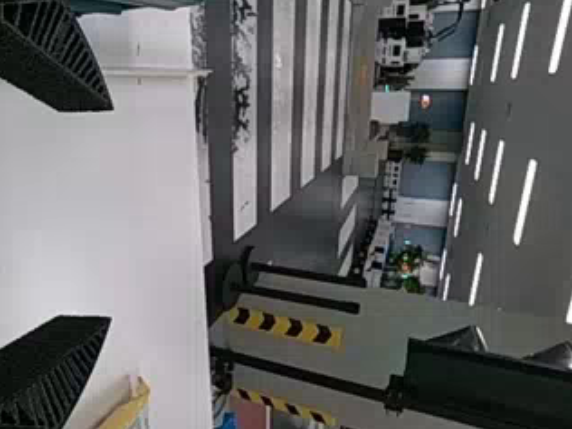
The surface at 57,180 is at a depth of 15.9 inches.
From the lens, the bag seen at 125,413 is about 21.3 inches away.
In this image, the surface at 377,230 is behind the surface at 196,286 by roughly 475.1 inches.
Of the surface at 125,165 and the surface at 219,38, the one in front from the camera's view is the surface at 125,165.
